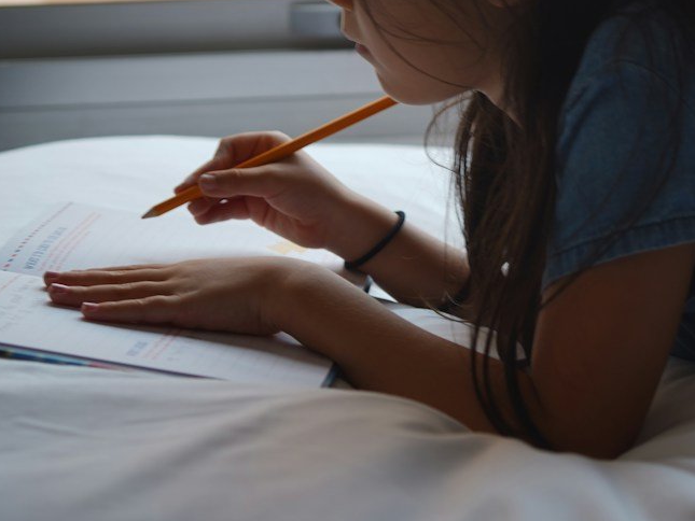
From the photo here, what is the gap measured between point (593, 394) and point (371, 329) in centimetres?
16

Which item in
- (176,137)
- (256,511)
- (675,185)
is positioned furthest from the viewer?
(176,137)

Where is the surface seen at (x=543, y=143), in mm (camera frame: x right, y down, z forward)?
(121, -72, 748)

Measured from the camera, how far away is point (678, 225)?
2.20ft

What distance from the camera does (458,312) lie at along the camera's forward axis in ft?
3.09

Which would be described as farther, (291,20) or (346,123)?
(291,20)

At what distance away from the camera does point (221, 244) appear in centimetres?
97

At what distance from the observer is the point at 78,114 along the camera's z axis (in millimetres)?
1583

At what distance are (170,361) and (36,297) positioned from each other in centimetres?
14

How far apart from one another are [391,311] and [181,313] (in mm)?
136

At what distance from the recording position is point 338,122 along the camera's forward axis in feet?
3.07

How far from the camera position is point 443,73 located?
806 millimetres

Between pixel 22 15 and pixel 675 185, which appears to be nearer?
pixel 675 185

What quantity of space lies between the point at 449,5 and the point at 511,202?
0.43 feet

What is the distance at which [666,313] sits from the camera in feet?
2.25

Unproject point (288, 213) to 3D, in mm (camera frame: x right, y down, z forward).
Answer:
(-45, -37, 962)

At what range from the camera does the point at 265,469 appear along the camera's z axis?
60 cm

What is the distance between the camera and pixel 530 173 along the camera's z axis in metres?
0.75

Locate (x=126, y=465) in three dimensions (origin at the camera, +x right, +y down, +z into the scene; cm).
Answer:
(-10, 10, 60)

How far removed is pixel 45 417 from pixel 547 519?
0.91 feet

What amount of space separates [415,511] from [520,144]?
0.30 m

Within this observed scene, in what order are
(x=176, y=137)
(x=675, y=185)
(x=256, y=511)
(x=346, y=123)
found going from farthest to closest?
(x=176, y=137)
(x=346, y=123)
(x=675, y=185)
(x=256, y=511)

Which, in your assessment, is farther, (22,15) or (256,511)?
(22,15)
